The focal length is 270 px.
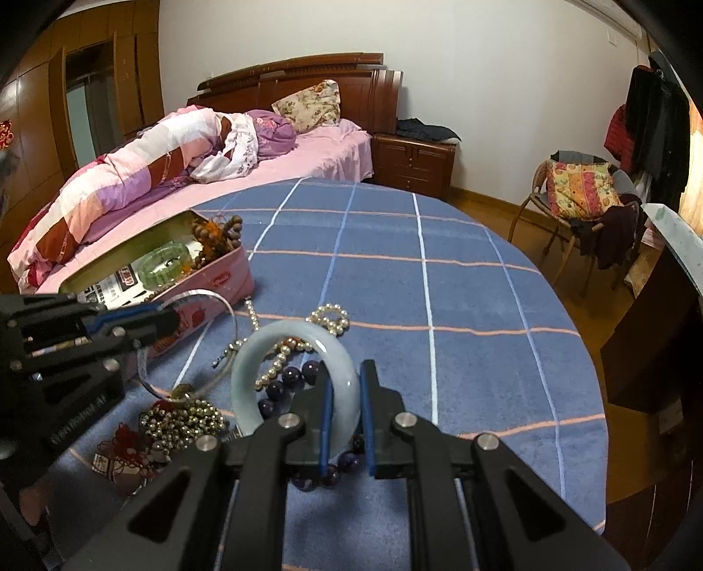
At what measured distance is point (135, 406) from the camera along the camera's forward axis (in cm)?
14.7

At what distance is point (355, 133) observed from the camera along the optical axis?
4.792 feet

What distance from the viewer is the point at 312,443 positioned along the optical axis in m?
0.067

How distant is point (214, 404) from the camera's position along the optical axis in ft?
0.519

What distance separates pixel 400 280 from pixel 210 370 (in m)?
0.179

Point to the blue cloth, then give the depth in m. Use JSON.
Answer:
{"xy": [461, 298], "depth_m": 0.225}

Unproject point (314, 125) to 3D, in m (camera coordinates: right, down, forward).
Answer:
(-0.174, -1.067, 1.391)

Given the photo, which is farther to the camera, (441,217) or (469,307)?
(441,217)

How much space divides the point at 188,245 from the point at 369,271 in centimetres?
22.6

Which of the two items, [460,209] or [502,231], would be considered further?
[460,209]

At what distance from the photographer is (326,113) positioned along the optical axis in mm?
1377

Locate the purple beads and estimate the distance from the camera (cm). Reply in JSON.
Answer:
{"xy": [291, 378], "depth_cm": 16.6}

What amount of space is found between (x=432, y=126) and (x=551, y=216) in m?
1.058

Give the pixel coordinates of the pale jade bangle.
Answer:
[246,378]

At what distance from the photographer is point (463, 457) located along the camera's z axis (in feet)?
0.198

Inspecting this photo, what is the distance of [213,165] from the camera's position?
871 mm

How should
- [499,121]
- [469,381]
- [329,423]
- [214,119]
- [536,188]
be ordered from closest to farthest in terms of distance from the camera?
[329,423] → [469,381] → [214,119] → [536,188] → [499,121]

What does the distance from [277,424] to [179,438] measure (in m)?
0.108

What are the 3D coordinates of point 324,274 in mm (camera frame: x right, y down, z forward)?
(-17, -24, 253)

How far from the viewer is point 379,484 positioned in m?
0.123
